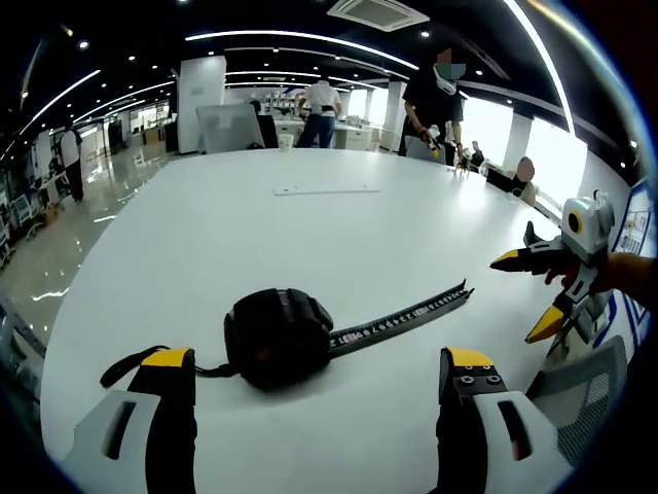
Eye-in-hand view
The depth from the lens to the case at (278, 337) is 0.134 m.
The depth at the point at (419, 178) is 0.836 m.
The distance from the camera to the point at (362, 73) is 4.700 m.
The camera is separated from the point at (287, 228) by 0.386 m.
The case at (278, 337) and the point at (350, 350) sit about 0.109 m from each other.
